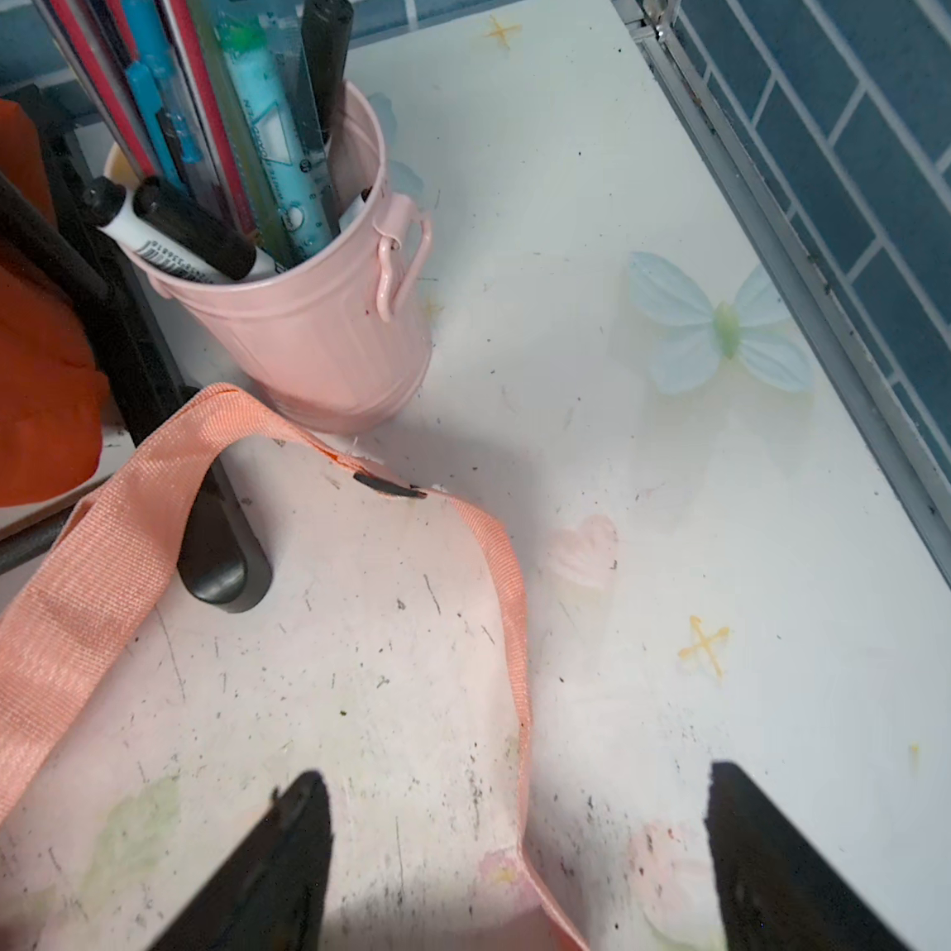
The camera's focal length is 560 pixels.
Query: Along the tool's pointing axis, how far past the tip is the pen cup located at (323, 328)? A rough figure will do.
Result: 14 cm.
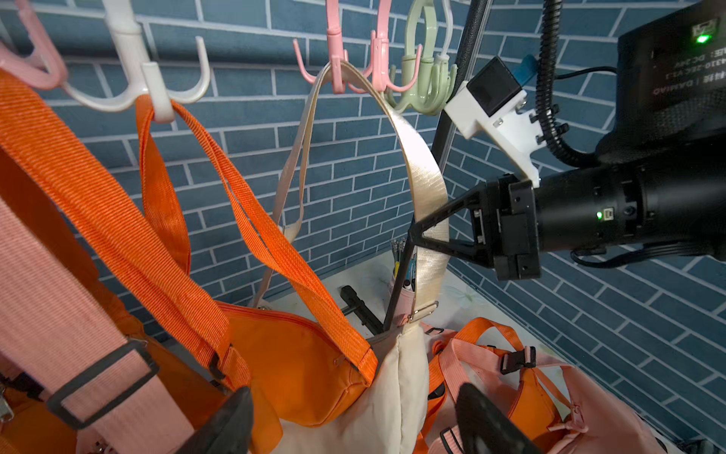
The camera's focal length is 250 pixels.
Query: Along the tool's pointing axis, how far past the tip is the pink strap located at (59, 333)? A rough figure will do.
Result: 5 cm.
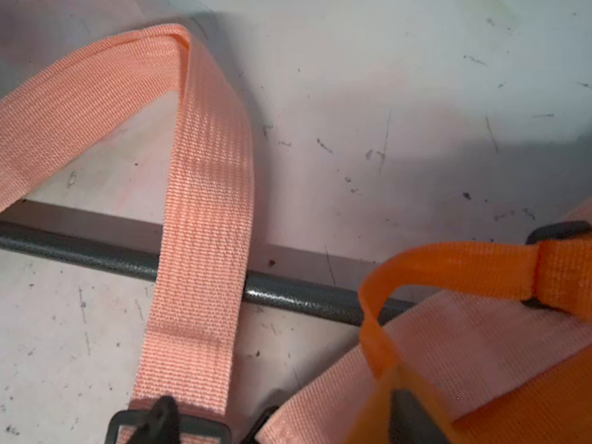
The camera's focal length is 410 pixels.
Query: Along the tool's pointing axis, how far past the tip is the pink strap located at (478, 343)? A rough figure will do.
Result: 4 cm.
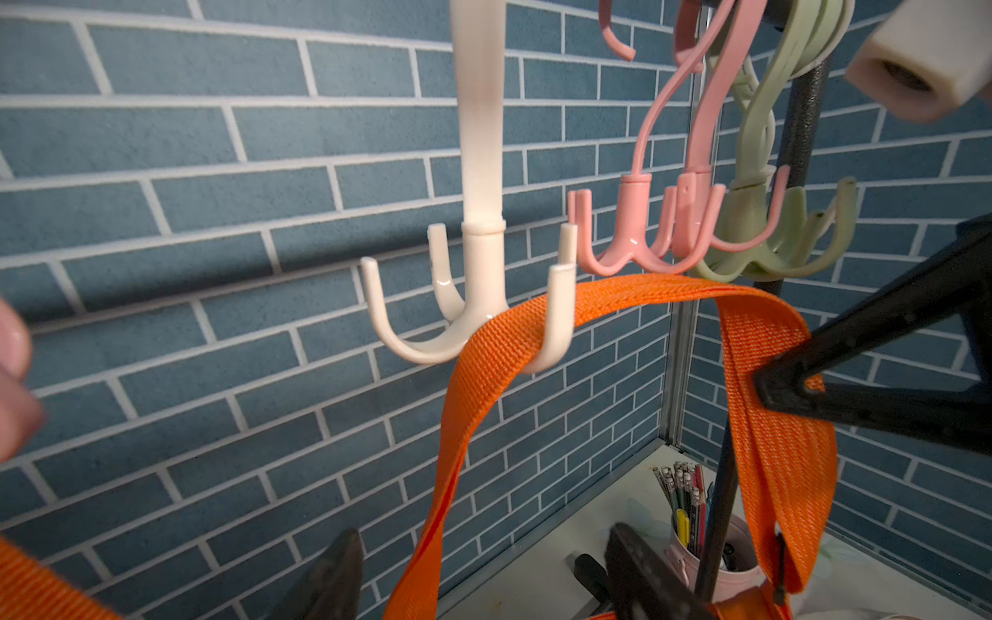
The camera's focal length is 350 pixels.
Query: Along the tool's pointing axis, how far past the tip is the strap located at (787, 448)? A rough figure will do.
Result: 5 cm.
